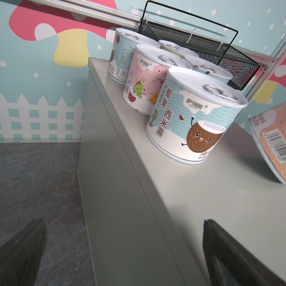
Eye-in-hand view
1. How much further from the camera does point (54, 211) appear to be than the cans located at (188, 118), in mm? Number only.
267
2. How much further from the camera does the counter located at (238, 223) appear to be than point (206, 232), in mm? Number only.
36
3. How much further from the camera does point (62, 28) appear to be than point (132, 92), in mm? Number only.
205
